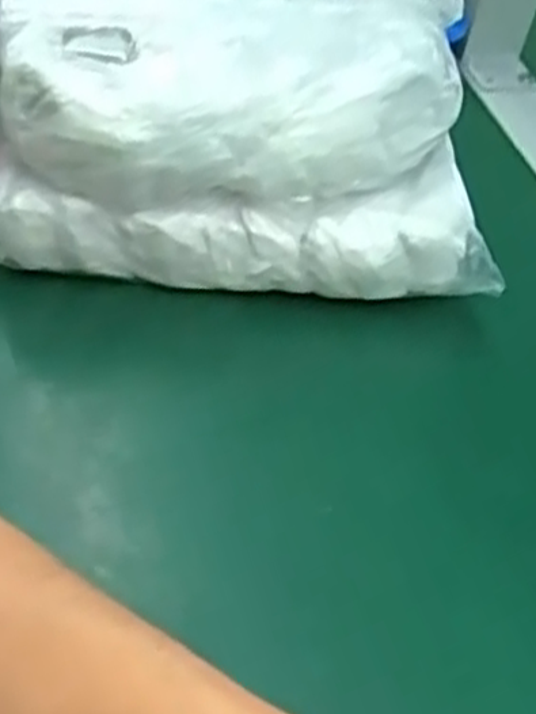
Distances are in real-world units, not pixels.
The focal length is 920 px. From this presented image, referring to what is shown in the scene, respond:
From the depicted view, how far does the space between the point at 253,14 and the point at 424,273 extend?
0.428ft

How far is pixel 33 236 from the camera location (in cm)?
39.2

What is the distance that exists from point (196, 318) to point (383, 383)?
0.090 metres

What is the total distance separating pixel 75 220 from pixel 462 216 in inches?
6.55

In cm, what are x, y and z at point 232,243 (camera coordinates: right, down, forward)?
(-1.5, -4.8, 40.1)

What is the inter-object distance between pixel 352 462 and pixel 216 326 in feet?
0.282

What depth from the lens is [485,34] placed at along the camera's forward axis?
22.47 inches

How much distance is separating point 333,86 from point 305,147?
0.093 feet

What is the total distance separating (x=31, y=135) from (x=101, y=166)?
3.0 centimetres

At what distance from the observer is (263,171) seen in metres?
0.380

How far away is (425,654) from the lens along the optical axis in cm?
39.2

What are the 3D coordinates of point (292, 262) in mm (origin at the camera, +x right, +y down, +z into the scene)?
(10, -40, 402)

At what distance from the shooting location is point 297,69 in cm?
38.2

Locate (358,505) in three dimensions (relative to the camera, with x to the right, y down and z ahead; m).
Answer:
(0.040, 0.066, 0.406)

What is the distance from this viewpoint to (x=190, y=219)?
1.317 feet

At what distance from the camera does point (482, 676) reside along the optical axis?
15.36 inches

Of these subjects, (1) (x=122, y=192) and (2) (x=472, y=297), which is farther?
(2) (x=472, y=297)

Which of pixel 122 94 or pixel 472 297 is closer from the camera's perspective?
pixel 122 94

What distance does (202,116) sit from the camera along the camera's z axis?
0.368m

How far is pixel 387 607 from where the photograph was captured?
396 millimetres
